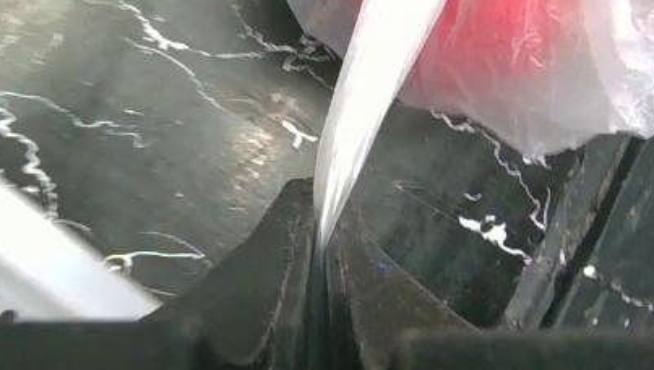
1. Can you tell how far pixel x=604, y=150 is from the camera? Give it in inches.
Approximately 13.9 inches
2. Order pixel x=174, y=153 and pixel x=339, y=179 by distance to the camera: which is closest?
Pixel x=339, y=179
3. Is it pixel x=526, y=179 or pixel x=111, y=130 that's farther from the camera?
Pixel x=526, y=179
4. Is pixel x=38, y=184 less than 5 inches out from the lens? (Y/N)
N
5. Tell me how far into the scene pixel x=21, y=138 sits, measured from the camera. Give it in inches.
Approximately 10.1 inches
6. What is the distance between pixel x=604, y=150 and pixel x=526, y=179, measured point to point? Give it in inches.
Approximately 2.0 inches
